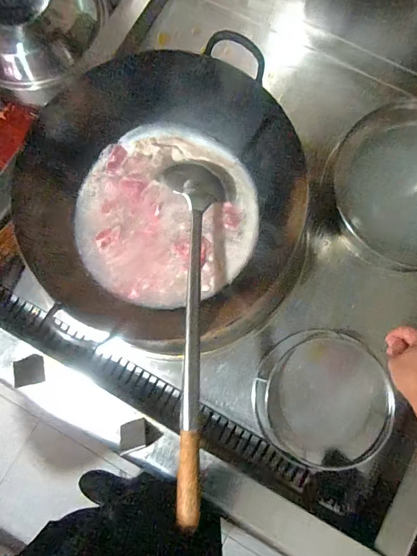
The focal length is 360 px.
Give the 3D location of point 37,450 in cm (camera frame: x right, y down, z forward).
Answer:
(-64.6, 64.9, 135.0)

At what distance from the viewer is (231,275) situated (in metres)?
0.566

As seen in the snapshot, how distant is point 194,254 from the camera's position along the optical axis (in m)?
0.518

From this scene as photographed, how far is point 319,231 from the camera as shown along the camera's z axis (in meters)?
0.689

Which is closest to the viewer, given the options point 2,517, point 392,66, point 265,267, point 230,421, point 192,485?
point 192,485

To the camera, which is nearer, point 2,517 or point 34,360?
point 34,360

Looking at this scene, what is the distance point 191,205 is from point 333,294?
32.9 centimetres

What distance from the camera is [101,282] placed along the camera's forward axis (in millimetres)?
570

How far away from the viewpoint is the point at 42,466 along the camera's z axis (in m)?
1.342

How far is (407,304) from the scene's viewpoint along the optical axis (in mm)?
680

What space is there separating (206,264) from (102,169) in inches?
9.48

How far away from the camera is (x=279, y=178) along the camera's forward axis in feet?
1.842

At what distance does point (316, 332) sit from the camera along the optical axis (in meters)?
0.665

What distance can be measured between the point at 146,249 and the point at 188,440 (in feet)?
0.964

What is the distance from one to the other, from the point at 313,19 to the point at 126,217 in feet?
1.945

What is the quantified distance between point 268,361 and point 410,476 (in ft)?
0.913

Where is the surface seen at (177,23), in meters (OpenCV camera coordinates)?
(-0.066, -0.540, 0.761)

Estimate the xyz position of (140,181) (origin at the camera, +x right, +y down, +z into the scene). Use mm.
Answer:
(-112, -159, 591)

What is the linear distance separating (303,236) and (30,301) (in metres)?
0.539

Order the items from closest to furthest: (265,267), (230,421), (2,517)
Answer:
(265,267) < (230,421) < (2,517)

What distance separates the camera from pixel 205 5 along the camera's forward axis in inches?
30.16

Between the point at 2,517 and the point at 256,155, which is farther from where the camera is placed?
the point at 2,517
